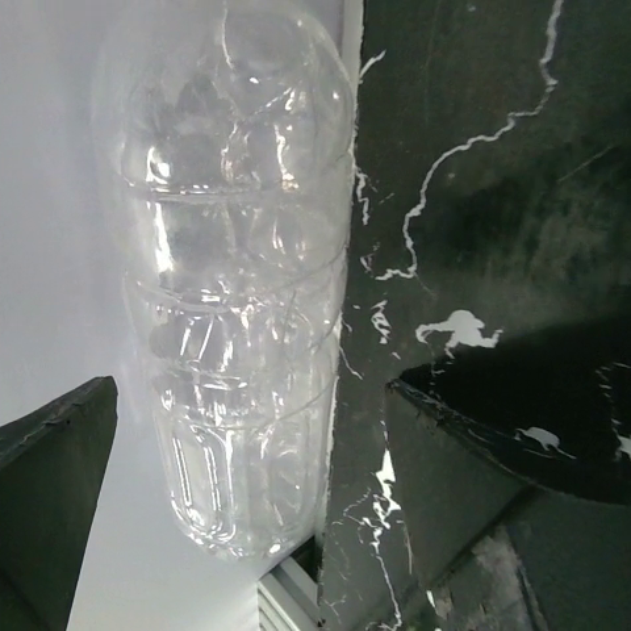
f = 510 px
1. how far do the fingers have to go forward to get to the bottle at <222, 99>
3.5 cm
